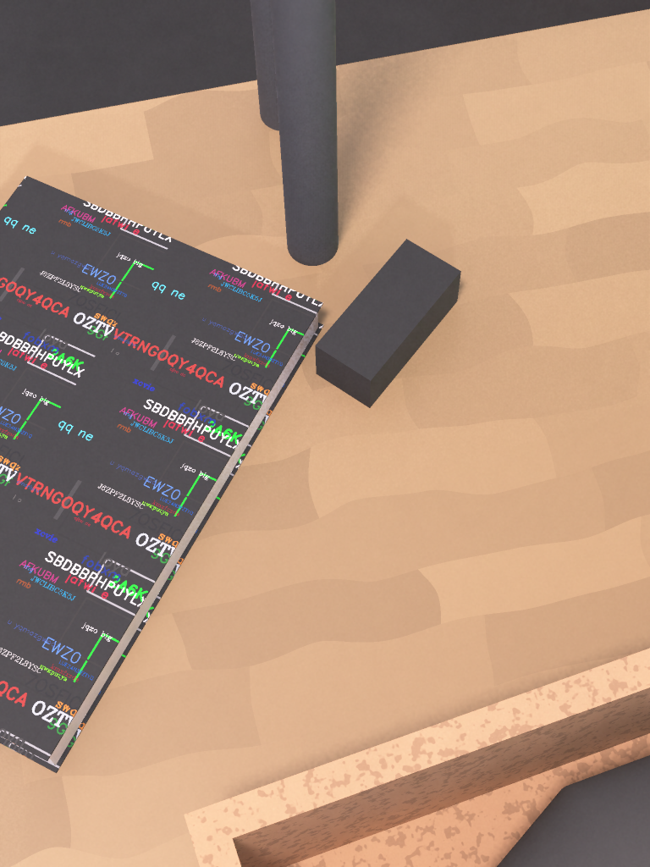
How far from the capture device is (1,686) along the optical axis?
500 millimetres

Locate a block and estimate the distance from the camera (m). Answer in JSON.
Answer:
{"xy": [387, 323], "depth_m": 0.560}

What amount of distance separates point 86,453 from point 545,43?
0.290 m

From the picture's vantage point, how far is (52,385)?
1.820 ft

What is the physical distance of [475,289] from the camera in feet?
1.946

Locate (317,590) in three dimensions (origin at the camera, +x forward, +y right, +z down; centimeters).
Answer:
(53.4, -0.3, 5.9)

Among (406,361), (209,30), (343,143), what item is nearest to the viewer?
(406,361)

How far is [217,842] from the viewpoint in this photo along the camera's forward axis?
41.9 cm

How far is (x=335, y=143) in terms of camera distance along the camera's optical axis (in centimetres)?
53.9

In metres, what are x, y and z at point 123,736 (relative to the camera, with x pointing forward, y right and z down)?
(0.510, -0.072, 0.108)

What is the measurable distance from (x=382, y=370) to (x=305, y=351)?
0.040 m

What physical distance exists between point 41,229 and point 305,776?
0.889 feet

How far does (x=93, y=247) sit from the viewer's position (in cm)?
58.4

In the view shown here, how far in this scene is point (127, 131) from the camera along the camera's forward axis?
2.079ft

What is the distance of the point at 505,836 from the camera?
48.9cm

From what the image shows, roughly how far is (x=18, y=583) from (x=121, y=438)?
68mm

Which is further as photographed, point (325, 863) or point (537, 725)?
point (325, 863)

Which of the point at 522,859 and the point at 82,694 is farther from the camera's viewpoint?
the point at 82,694
